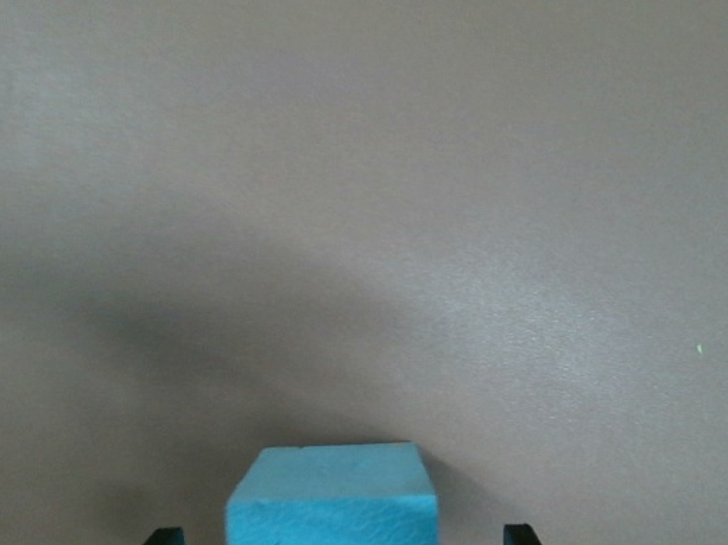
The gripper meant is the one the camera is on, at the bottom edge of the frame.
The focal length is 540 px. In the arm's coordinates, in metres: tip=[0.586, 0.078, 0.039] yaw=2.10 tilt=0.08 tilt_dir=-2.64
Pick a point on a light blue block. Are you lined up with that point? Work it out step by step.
Light blue block: at (332, 523)
Going straight down, the gripper lands at: (345, 533)
Error right in the image ≈ -0.002 m
Error up in the image ≈ 0.010 m
Image right, in the arm's axes = (cos(yaw), sin(yaw)) = (cos(2.10), sin(2.10)) = (-0.505, 0.863)
Image up, in the arm's axes = (-sin(yaw), cos(yaw)) = (-0.863, -0.505)
Move = error right × image right + error up × image up = -0.002 × (-0.505, 0.863) + 0.010 × (-0.863, -0.505) = (-0.008, -0.007) m
Goal = tip + move = (0.586, 0.078) + (-0.008, -0.007) = (0.578, 0.071) m
Length of the move = √((-0.008)² + (-0.007)²) = 0.011 m
Lined up (within 0.02 m)? 0.011 < 0.02, so yes
